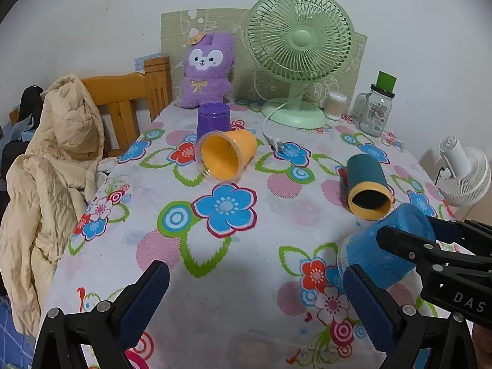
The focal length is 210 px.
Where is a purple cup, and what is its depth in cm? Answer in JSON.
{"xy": [213, 116], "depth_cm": 30.4}
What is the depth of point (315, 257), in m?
0.23
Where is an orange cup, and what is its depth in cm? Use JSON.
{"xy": [223, 154], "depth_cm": 31.3}
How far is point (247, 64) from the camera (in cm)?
49.6
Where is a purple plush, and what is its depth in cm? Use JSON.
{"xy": [210, 59], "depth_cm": 41.9}
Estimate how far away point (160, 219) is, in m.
0.25
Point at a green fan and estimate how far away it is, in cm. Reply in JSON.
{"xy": [298, 33], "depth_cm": 27.5}
